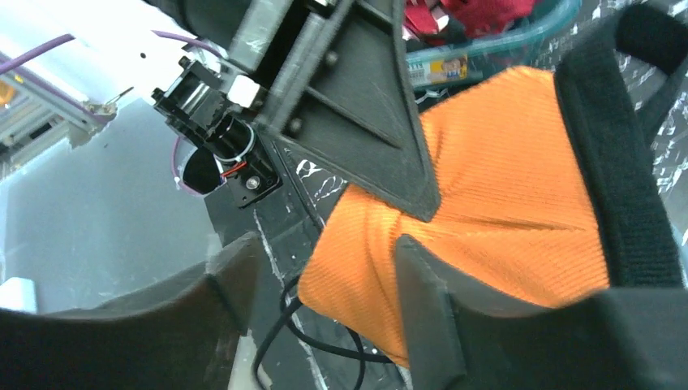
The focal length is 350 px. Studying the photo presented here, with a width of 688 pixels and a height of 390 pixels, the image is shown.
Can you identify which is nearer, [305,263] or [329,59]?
[329,59]

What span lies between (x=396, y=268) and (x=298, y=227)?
307mm

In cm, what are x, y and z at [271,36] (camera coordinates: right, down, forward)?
(-2.5, -5.5, 12.0)

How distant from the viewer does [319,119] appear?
144mm

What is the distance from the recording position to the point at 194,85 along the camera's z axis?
1.278ft

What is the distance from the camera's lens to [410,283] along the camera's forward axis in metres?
0.110

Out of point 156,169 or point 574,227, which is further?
point 156,169

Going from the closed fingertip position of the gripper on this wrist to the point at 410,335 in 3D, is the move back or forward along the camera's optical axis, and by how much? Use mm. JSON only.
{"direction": "back", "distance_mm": 41}

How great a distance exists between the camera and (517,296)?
0.133 meters

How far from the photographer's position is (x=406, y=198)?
15.2cm

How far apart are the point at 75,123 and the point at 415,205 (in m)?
0.757

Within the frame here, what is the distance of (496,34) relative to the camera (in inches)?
14.09

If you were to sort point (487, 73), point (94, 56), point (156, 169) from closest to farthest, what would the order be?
point (487, 73) → point (156, 169) → point (94, 56)

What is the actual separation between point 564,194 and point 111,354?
139 millimetres

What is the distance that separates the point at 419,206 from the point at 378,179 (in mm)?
21

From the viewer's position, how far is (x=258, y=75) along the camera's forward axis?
0.422 feet

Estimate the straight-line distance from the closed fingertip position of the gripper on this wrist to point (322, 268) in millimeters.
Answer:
16

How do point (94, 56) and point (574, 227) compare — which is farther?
point (94, 56)

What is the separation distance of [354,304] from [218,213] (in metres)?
0.368

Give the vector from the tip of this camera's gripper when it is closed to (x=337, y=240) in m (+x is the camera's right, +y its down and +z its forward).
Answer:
(0.005, 0.001, 0.008)

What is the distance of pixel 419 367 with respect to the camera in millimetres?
98

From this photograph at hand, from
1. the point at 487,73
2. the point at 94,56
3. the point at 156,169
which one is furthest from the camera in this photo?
the point at 94,56

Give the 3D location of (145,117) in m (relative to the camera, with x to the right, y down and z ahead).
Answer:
(-0.357, -0.146, 0.626)

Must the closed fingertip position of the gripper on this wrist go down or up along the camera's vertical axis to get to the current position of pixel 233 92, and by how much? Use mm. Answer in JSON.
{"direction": "up", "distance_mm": 53}

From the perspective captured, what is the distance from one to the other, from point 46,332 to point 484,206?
5.41 inches

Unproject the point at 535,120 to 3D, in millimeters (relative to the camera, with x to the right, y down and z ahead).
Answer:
(71, -29, 130)

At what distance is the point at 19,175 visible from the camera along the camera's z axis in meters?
0.686
